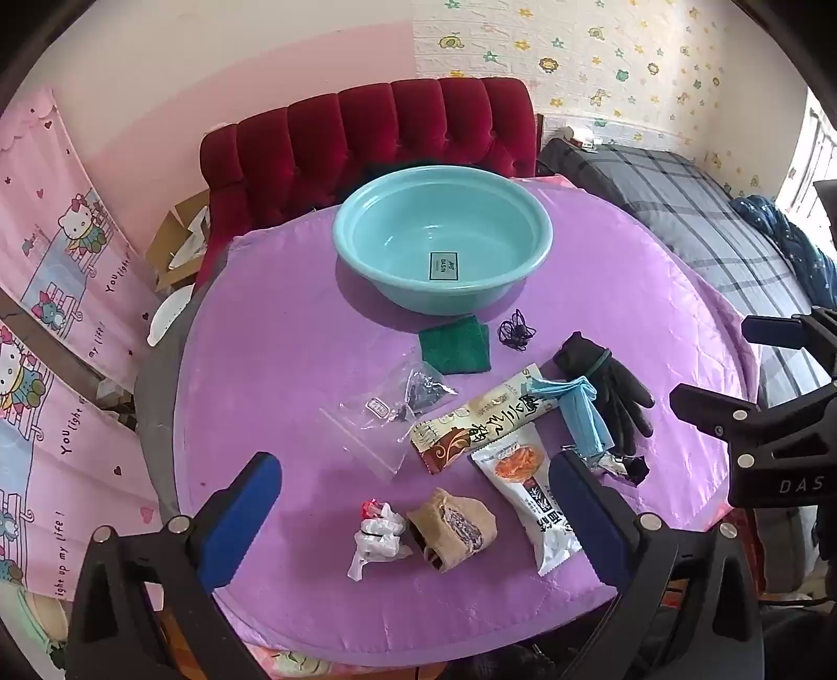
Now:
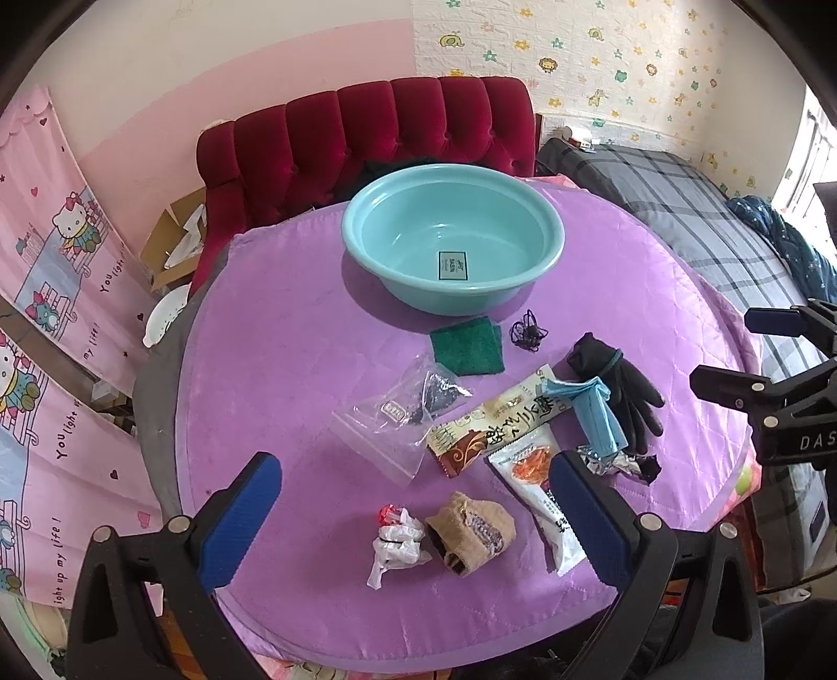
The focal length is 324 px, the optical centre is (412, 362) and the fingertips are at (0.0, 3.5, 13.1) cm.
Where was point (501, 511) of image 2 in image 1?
[482, 509]
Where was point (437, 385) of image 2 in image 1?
[421, 383]
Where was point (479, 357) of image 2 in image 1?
[466, 355]
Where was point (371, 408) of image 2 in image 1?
[358, 405]
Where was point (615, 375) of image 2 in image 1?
[603, 374]
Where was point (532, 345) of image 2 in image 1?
[519, 344]
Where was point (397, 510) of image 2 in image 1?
[379, 504]
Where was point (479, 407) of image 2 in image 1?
[464, 405]
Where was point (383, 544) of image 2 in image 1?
[364, 537]
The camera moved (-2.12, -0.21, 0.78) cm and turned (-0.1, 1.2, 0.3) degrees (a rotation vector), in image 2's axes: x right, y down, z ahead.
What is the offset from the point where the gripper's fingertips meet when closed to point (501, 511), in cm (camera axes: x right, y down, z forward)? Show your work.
In image 1: (482, 509)
Lens distortion: too large to triangulate
Depth by eye ≈ 25.6 cm
Right of the camera ≈ 7.9 cm
Down from the camera ≈ 13.2 cm
Offset = (right, down, depth) − fingertips = (7.9, 13.2, 25.6) − (0.0, 3.5, 13.1) = (7.9, 9.7, 12.5) cm
Would the fingertips close on that exact spot? no
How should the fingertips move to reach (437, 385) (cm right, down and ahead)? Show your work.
In image 1: (421, 383)
Lens distortion: small
With the camera's turn undone = (421, 383) rotated by (0.1, -1.2, -0.3) degrees = (414, 382)
Shift in x = 414 − 437 = -23 px
Pixels from centre = 414 − 412 = 2 px
Depth = (focal length × move right − pixels from centre × move ahead) / shift = (324 × (-2.12) − 2 × 0.78) / (-23) = (-686.88 − 1.56) / (-23) = -688.44 / (-23) = 29.9 cm
Right of the camera = (x − centre x) × depth / focal length = (437 − 412) × 29.9 / 324 = 2.3 cm
Down from the camera = (y − centre y) × depth / focal length = (385 − 362) × 29.9 / 324 = 2.1 cm
Offset = (right, down, depth) − fingertips = (2.3, 2.1, 29.9) − (0.0, 3.5, 13.1) = (2.3, -1.4, 16.8) cm
Would the fingertips close on that exact spot? no
